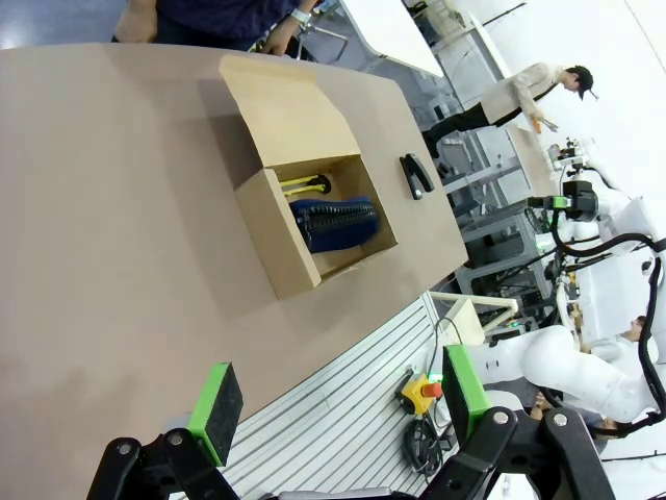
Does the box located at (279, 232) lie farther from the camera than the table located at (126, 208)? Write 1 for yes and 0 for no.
1
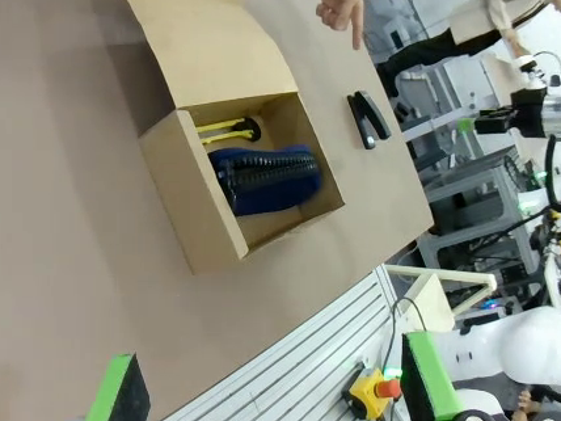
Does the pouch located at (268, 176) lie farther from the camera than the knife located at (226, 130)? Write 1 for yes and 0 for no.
0
